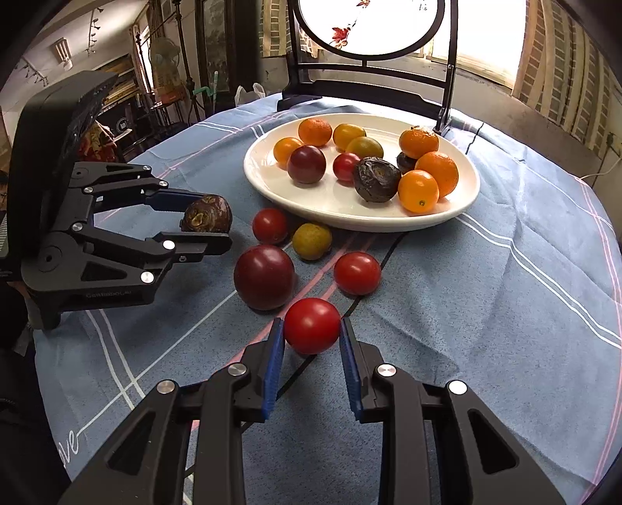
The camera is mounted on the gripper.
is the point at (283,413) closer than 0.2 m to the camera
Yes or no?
yes
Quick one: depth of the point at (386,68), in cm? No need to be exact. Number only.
32
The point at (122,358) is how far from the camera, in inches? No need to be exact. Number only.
5
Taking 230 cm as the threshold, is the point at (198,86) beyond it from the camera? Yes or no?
no
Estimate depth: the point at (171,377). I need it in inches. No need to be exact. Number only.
5
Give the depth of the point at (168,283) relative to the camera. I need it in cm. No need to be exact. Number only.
17
